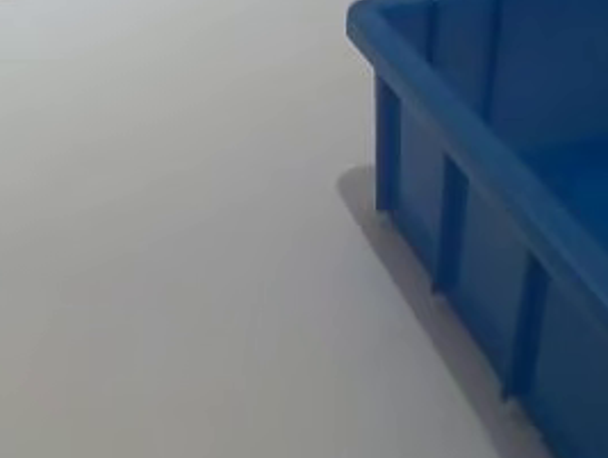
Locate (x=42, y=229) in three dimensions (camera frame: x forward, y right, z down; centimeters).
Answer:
(30.2, -9.0, 0.0)

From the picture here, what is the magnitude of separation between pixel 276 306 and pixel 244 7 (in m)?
0.206

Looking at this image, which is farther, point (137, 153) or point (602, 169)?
point (137, 153)

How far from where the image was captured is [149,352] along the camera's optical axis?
0.856 feet

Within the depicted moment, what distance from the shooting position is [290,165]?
334 millimetres

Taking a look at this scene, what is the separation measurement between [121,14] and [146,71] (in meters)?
0.056

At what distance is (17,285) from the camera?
0.918 feet

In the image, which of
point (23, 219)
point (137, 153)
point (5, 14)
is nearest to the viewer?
point (23, 219)

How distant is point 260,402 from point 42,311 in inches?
2.98

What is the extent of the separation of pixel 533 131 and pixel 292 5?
16.1 cm

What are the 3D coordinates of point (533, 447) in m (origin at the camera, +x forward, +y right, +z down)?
(0.237, 0.059, 0.056)

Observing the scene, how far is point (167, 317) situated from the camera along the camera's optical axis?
10.71 inches

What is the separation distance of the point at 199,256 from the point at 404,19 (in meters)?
0.099

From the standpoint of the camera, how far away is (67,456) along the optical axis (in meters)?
0.230

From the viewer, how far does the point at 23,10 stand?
0.429 meters

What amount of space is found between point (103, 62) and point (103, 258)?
0.132 m

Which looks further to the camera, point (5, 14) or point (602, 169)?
point (5, 14)

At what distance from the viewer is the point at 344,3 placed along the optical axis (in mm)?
440

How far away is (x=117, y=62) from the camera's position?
0.392m

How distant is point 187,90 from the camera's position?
0.376 meters

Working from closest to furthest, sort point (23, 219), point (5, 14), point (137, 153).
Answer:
1. point (23, 219)
2. point (137, 153)
3. point (5, 14)

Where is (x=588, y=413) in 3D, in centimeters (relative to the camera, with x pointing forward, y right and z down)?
(20.4, 6.2, 4.1)

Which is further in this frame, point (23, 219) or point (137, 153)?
point (137, 153)
